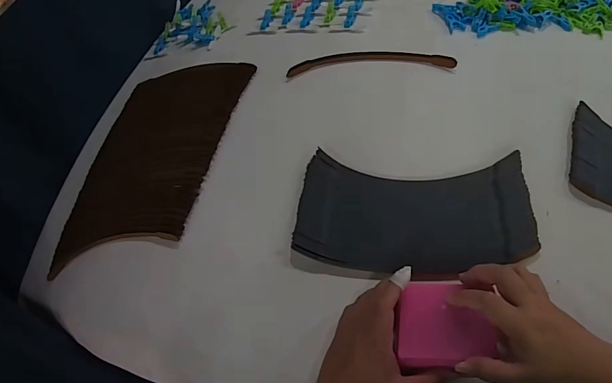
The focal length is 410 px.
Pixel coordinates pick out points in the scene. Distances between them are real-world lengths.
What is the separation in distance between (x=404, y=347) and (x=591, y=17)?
74.1 cm

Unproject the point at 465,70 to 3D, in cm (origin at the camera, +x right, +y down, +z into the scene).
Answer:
(25.6, -20.4, 61.4)

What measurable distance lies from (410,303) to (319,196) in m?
0.205

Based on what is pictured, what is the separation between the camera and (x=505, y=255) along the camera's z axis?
16.86 inches

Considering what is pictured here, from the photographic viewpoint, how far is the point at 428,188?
50.1cm

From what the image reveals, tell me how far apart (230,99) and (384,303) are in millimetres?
471

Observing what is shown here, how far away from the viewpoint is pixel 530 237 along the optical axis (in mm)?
432

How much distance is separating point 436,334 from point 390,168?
0.788ft

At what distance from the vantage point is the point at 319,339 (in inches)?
17.63

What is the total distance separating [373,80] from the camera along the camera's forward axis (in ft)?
2.131

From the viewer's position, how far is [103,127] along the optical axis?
762mm

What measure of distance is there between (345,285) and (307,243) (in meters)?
0.074

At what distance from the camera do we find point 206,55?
0.809 m

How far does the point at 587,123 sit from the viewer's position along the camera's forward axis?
19.38 inches

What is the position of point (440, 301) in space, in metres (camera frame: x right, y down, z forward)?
(0.131, 0.111, 0.379)

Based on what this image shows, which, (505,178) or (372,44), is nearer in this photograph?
(505,178)

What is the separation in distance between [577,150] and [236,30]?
73.8 centimetres

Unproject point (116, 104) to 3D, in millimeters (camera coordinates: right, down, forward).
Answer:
(-427, -181, 805)

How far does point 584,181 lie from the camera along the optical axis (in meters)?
0.446
